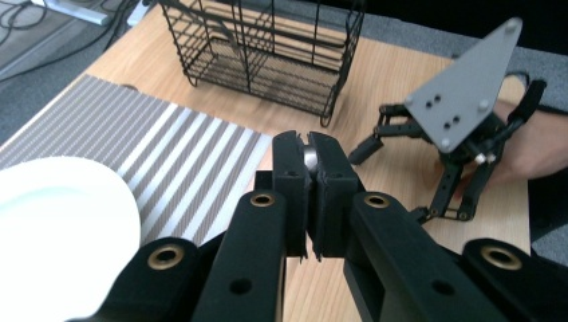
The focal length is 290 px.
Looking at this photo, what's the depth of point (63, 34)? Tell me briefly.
Roughly 1465 mm.

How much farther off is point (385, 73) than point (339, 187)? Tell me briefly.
Point (385, 73) is 338 mm farther back.

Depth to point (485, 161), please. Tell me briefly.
The camera is 234 mm from point (485, 161).

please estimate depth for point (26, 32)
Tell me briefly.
I'd estimate 1473 mm.

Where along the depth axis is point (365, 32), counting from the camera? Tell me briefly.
Roughly 1489 mm.

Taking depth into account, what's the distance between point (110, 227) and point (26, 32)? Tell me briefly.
About 1801 mm, straight-line.

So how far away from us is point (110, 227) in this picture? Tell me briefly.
280 mm or so.

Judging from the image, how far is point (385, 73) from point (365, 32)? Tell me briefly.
Just about 1224 mm.

